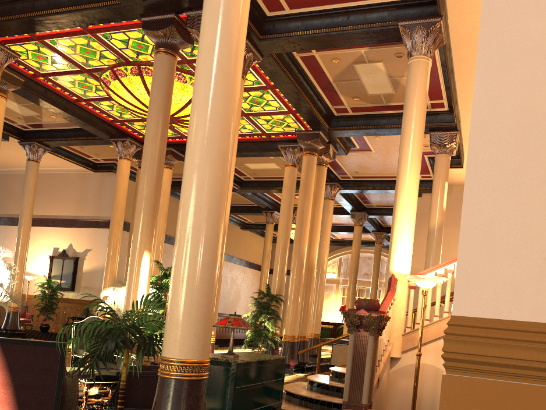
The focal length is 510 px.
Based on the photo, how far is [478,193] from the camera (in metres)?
1.73

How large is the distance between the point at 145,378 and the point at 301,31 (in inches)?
246

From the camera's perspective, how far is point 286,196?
13689 millimetres

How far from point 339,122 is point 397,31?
4250 mm

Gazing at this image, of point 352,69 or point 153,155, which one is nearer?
point 153,155

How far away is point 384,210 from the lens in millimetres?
20693

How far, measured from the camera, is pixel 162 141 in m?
8.65

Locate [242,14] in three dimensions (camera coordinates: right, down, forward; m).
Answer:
(-0.24, -1.41, 4.21)

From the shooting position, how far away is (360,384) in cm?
539

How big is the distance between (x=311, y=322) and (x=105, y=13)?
10.5 m

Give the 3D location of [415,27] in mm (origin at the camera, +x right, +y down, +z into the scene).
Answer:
(2105, -2603, 8008)

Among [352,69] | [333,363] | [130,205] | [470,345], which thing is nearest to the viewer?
[470,345]

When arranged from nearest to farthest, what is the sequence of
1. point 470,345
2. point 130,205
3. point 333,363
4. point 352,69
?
1. point 470,345
2. point 352,69
3. point 333,363
4. point 130,205

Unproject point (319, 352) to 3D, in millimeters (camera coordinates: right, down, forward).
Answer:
(945, 2858, 9594)

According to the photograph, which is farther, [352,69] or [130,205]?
[130,205]

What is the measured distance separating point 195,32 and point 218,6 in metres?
4.70

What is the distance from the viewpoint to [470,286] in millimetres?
1662

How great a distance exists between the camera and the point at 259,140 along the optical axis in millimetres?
14667

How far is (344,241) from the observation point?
95.1ft

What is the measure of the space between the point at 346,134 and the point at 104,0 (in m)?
5.99

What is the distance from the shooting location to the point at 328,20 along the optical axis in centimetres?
875

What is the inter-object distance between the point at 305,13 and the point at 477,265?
7834 millimetres

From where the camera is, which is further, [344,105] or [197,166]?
[344,105]
